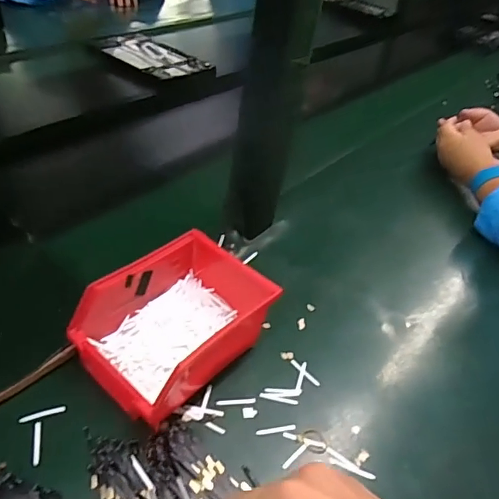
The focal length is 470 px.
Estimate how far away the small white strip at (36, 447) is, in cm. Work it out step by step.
Opposite edges: (38, 421), (36, 466)
Physical span ≈ 3.3 cm
Span in pixels = √((38 - 36)² + (466 - 421)²) = 45 px
Depth = focal length × physical span / span in pixels = 470 × 3.3 / 45 = 34.5 cm
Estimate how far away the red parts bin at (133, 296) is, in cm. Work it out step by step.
Opposite edges: (93, 379), (236, 258)
Physical span ≈ 15.6 cm
Span in pixels = √((236 - 93)² + (379 - 258)²) = 187 px
Depth = focal length × physical span / span in pixels = 470 × 15.6 / 187 = 39.2 cm
